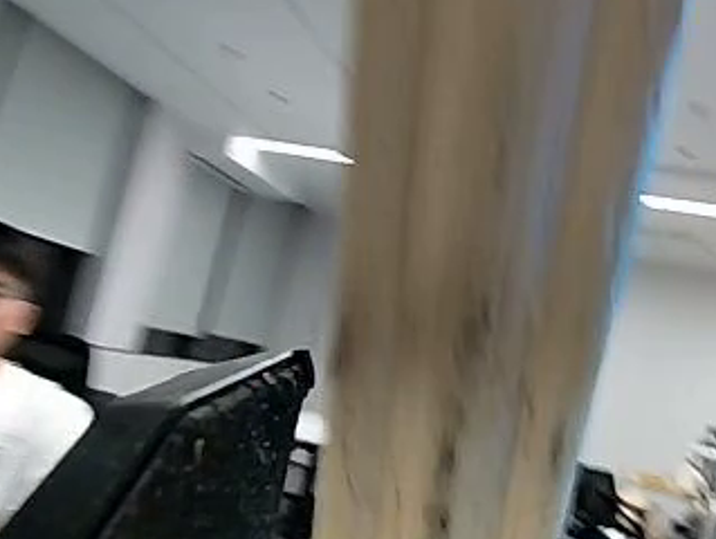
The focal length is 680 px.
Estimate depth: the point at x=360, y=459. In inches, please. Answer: 3.8 in.
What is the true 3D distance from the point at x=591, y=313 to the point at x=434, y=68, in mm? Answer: 35 mm.
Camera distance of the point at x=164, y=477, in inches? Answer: 2.6 in.
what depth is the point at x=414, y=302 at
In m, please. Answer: 0.086 m.
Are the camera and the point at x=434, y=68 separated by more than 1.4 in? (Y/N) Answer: Y.
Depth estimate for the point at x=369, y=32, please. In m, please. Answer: 0.081 m.
